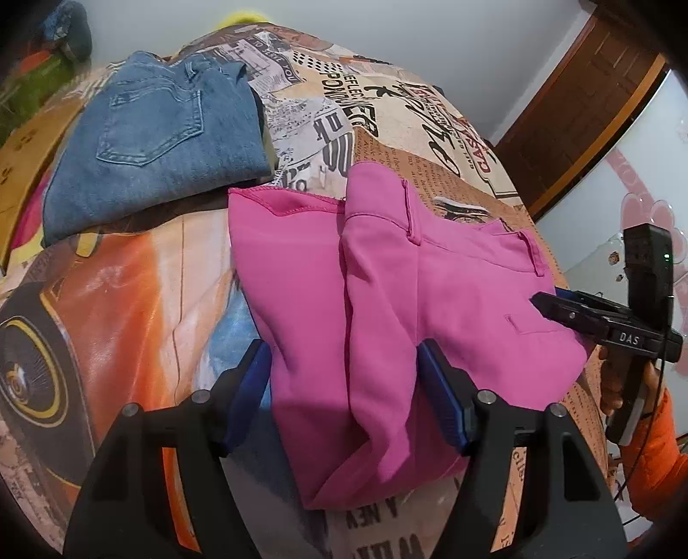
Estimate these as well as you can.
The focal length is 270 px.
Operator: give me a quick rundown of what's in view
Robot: A pink garment lies loosely folded on a bed with a colorful printed cover, with the wrist gripper's jaws in front of it. A folded pair of blue denim sits at the upper left. On the right, a hand in an orange sleeve holds another black gripper device, and there's a brown door in the background.
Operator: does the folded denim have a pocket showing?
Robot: Yes, a pocket is visible on the denim.
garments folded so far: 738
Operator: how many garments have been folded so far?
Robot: 738 garments
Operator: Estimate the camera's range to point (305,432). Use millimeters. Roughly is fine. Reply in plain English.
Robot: It's roughly 91 millimeters from the lens.
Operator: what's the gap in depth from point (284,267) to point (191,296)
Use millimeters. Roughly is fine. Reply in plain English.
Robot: Close to 27 millimeters.
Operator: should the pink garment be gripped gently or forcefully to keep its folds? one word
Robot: Gently
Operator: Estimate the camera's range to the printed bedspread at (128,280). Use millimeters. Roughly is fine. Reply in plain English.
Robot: Depth: 132 millimeters.
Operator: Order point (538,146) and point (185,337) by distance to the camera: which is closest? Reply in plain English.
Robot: Point (185,337) is nearer the lens.
